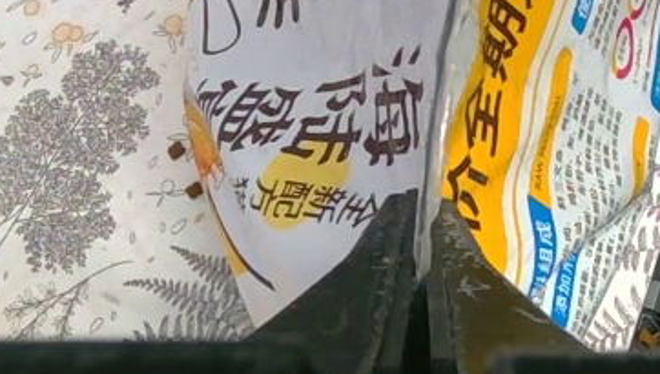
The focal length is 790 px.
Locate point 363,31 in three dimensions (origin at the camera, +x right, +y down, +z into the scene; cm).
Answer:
(0.8, -3.7, 18.5)

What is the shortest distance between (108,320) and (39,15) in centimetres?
16.7

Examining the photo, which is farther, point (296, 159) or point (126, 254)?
point (126, 254)

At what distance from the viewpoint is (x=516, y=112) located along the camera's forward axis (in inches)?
6.71

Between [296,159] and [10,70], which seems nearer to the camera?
[296,159]

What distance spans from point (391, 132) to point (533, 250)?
0.04m

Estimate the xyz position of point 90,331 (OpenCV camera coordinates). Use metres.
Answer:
(-0.112, 0.067, 0.398)

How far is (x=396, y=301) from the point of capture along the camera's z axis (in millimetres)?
94

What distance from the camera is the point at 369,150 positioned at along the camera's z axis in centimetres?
17.3

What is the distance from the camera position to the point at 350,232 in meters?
0.17

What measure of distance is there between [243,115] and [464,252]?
114 millimetres

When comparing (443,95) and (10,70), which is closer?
(443,95)

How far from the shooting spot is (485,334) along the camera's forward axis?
8.3cm

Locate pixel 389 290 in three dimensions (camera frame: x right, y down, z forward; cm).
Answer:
(0.8, 1.3, 9.7)

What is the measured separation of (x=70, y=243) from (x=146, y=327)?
0.191 ft

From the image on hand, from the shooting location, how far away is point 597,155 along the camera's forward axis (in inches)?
8.13

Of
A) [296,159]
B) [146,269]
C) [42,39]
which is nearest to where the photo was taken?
[296,159]

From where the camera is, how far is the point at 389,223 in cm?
12.6

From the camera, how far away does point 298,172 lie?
18.7 centimetres

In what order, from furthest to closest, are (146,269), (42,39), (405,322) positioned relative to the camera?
(42,39) > (146,269) > (405,322)

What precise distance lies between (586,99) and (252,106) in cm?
8.9

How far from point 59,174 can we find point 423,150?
31.0 cm

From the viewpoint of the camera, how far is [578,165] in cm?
19.8
